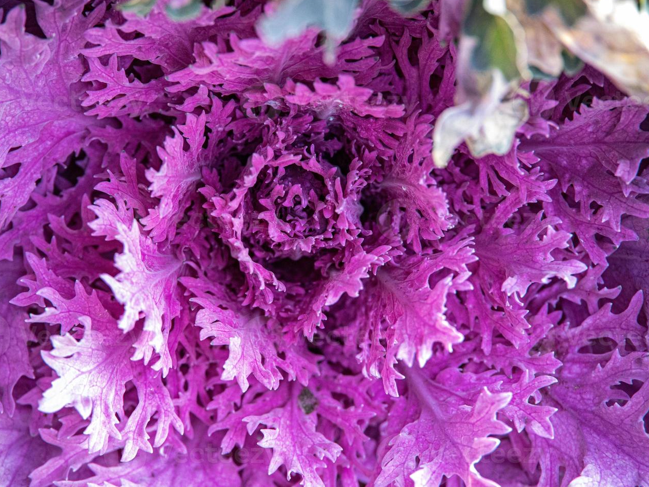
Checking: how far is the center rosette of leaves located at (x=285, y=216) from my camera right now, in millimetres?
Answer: 309 millimetres
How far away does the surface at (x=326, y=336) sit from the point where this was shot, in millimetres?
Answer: 341 millimetres
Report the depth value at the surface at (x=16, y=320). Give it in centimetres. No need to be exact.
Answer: 32 centimetres
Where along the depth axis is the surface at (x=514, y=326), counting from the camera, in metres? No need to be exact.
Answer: 0.30 metres
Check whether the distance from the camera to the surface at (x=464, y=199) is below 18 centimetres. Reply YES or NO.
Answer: NO
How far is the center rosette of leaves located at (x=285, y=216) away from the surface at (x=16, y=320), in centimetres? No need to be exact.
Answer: 12 centimetres
